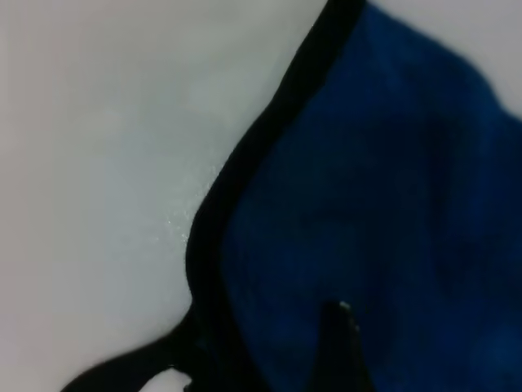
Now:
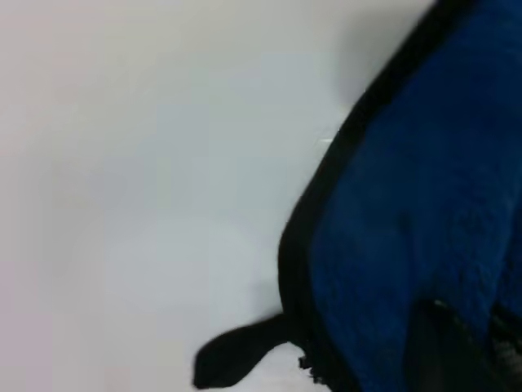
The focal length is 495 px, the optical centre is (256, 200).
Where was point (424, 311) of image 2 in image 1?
on the gripper
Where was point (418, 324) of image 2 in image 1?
on the gripper
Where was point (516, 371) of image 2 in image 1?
on the gripper
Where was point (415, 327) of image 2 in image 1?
on the gripper
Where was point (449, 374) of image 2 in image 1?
on the gripper
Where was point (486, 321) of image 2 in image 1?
on the gripper
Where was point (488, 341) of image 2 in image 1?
on the gripper
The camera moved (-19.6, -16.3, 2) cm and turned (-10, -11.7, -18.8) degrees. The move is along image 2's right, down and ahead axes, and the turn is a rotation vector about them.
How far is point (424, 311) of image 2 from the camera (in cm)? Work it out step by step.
In image 1: it moves with the camera, so can't triangulate
Depth ≈ 11.9 cm
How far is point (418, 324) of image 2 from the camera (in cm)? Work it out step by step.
In image 1: it moves with the camera, so can't triangulate
Depth ≈ 11.5 cm
